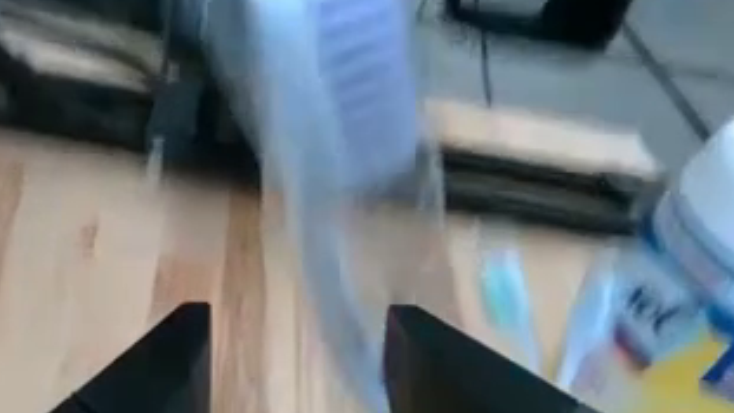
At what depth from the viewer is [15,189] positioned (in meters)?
0.496

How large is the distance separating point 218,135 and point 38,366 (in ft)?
0.793

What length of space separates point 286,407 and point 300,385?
1.8cm

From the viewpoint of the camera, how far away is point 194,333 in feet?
0.300

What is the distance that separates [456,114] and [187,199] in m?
0.304

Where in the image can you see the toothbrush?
(333, 74)

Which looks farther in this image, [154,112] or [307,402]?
[154,112]

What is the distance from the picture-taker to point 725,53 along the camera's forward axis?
143.76 inches

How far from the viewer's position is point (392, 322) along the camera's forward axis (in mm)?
101

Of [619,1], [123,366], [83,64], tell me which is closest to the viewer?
[123,366]

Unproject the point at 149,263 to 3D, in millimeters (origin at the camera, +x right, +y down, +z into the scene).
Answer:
(-143, 37, 486)

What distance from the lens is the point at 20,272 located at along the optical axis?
0.446 meters

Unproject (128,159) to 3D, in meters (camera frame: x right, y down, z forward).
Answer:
(-0.181, -0.036, 0.560)

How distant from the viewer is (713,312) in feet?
1.184

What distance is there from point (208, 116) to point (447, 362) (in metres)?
0.519

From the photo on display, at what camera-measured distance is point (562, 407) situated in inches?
3.04

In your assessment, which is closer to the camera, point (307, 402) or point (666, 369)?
point (666, 369)

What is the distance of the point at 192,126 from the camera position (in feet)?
1.896
